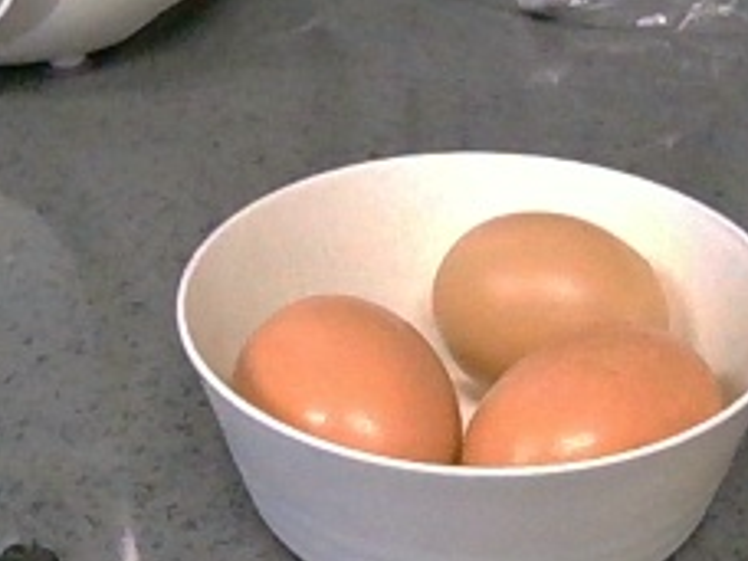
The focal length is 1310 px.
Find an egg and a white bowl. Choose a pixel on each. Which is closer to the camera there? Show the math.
Egg: at (332, 362), depth ≈ 24.3 cm
White bowl: at (428, 539), depth ≈ 21.9 cm
Comparison: 21.9 < 24.3
Closer to the camera: white bowl
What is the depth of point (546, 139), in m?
0.433
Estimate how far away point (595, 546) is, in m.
0.226
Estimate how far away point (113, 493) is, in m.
0.271
